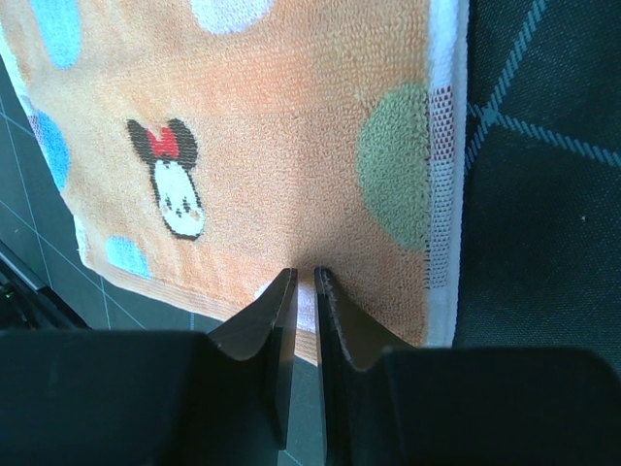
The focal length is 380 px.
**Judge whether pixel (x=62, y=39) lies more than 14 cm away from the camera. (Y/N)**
Y

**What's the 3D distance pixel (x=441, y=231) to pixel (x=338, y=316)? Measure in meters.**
0.039 m

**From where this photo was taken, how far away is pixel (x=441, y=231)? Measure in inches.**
4.2 in

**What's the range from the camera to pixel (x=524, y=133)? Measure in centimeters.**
9.2 cm

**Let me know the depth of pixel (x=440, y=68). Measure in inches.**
3.6 in

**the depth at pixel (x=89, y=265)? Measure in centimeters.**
25.6 cm

